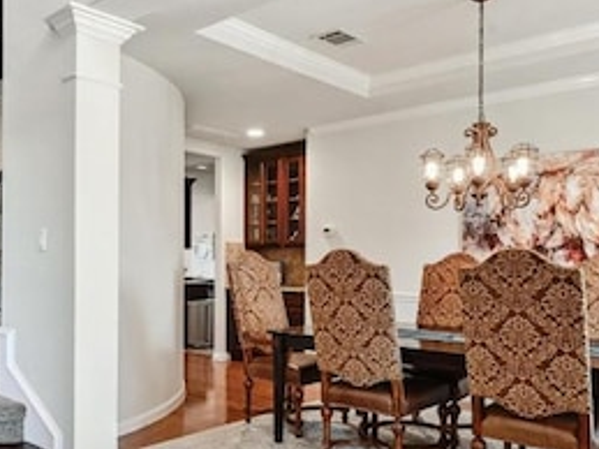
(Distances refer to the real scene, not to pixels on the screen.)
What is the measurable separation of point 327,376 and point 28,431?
171cm

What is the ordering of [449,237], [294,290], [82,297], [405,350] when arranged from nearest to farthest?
[82,297], [405,350], [449,237], [294,290]

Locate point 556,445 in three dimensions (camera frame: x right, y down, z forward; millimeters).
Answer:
(1102, 970, 2781)

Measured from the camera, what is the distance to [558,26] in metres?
4.43

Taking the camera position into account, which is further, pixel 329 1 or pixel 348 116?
pixel 348 116

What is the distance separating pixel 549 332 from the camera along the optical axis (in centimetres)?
275

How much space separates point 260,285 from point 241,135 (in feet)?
8.91

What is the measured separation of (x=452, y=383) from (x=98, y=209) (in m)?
2.31

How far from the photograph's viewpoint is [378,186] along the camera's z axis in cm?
617

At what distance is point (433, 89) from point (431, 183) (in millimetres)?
1619

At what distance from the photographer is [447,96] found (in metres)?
5.55

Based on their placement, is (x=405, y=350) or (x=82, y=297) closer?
(x=82, y=297)

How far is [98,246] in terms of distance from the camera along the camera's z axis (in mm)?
3104

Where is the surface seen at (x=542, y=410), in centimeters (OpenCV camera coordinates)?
(105, 83, 281)

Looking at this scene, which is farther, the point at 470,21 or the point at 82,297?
the point at 470,21

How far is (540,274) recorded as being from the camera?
8.95ft

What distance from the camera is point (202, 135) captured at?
681 centimetres

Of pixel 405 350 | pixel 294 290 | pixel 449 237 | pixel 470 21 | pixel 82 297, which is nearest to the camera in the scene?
pixel 82 297

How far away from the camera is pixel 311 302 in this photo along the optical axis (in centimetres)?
372

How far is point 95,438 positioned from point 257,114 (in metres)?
3.70

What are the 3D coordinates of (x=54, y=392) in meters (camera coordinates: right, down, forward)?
(-1.29, 0.88, 3.11)

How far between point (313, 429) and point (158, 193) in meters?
2.05

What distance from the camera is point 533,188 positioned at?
206 inches
